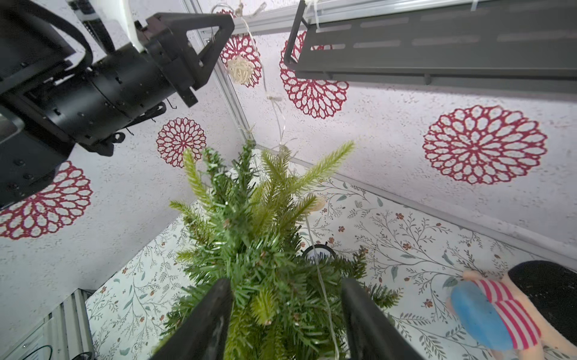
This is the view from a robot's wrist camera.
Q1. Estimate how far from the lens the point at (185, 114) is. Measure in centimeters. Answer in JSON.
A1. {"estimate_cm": 70.7}

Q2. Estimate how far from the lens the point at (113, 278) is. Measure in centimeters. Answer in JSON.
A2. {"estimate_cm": 60.9}

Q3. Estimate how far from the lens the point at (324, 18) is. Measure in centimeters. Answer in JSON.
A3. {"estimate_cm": 37.6}

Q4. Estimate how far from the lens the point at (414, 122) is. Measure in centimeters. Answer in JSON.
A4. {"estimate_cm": 43.1}

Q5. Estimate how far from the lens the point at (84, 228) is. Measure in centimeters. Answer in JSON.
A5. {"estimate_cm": 59.1}

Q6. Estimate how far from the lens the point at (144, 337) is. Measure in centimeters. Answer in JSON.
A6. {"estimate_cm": 47.3}

